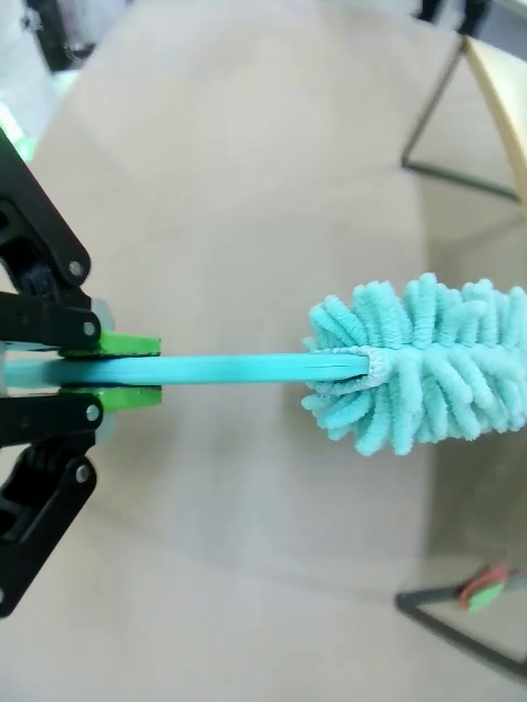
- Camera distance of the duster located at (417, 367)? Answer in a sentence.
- The z-distance from the camera to the duster located at (417, 367) is 0.128 metres.
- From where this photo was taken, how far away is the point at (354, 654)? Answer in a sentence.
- From the viewpoint of this photo, the point at (354, 654) is 0.235 metres away.
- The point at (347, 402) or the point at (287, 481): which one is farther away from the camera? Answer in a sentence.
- Given the point at (347, 402) and the point at (287, 481), the farther one from the lens is the point at (287, 481).
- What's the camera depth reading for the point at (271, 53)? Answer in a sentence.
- Seen from the camera, the point at (271, 53) lies at a depth of 0.403 metres.
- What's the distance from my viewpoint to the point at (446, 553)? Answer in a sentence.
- The distance from the camera to the point at (446, 553) is 0.262 metres.
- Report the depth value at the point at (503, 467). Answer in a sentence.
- The distance between the lens and the point at (503, 467) is 0.284 metres.
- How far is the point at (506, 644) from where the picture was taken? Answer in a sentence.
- In this image, the depth of the point at (506, 644) is roughly 0.237 metres.
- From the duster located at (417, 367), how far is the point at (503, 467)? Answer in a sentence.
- The vector from the duster located at (417, 367) to the point at (503, 467) has a length of 0.235 metres.
